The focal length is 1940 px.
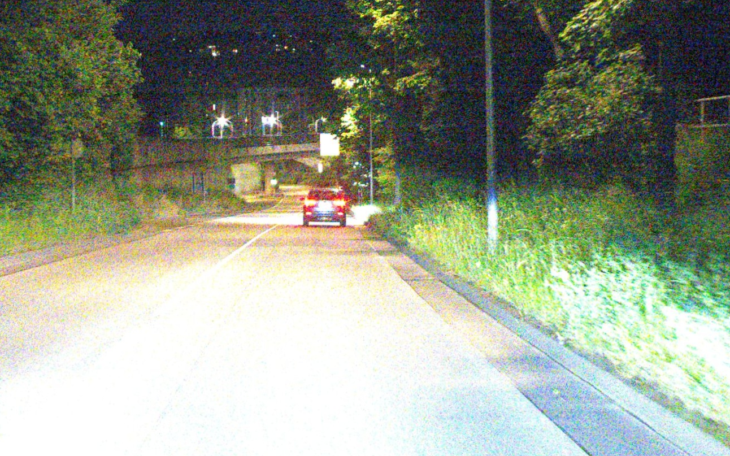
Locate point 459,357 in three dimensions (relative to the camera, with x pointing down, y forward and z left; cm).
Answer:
(112, 1687, -82)

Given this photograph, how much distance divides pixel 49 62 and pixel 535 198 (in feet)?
39.1

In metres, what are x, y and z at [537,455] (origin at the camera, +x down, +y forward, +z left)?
(1.26, 10.84, -0.96)

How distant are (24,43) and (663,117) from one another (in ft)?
72.6

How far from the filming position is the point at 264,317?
21.7 meters

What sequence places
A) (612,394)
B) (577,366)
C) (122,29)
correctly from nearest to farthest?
(612,394), (577,366), (122,29)

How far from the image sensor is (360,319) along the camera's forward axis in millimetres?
21216

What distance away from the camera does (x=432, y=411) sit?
1301 cm

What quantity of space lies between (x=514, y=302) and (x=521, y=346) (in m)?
4.16

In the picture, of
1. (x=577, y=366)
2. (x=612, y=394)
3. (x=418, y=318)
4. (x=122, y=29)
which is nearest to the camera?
(x=612, y=394)

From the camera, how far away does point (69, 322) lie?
20595 millimetres

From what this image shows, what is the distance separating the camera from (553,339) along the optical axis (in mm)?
17363

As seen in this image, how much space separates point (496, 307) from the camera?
23044 millimetres

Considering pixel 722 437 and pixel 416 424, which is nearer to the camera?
pixel 722 437

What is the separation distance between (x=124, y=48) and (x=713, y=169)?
3175 cm

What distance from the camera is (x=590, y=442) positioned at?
11360mm

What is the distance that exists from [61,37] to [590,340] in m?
31.3

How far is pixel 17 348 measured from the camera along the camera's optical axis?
57.3 feet

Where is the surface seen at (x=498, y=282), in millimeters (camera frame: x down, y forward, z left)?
(683, 24649, -1698)

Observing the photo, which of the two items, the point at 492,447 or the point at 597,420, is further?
the point at 597,420

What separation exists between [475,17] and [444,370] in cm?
2804

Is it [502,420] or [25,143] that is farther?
[25,143]

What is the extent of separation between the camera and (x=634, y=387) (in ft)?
42.8
